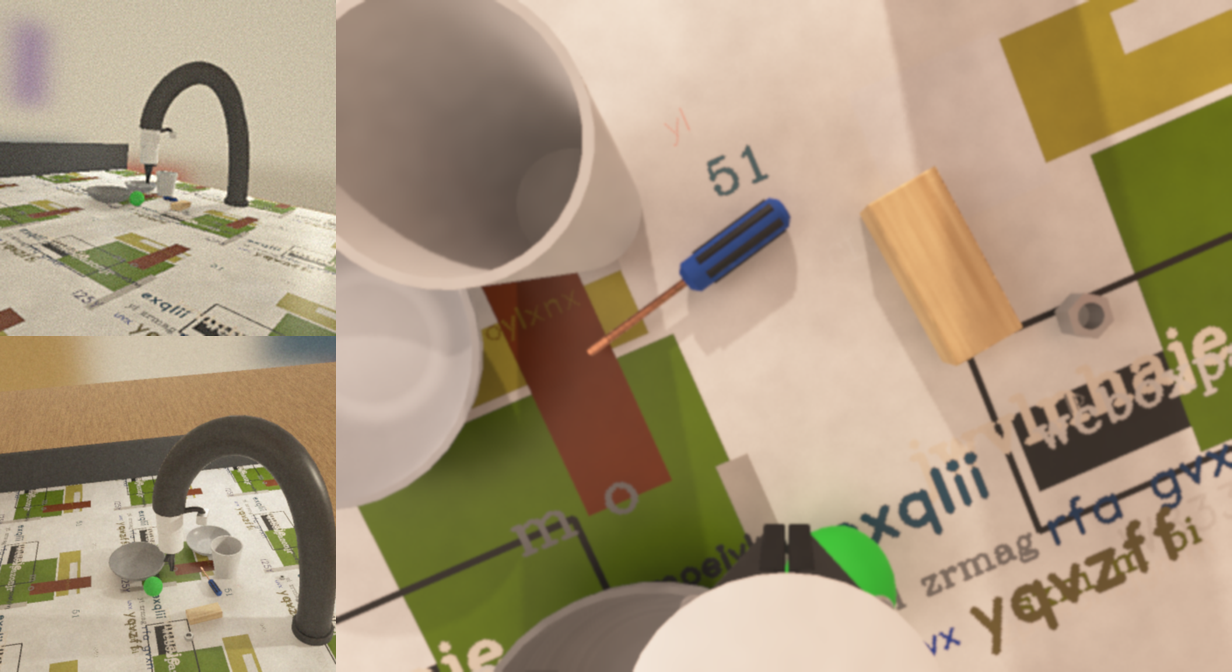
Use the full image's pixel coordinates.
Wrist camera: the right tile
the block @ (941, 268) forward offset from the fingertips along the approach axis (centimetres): 5.3
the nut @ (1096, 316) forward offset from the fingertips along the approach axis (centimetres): 7.0
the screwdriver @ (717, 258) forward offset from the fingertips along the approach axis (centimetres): 5.3
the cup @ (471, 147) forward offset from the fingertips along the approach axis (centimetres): 3.1
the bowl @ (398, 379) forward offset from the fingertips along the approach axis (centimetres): 5.9
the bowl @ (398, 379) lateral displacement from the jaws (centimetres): left 17.6
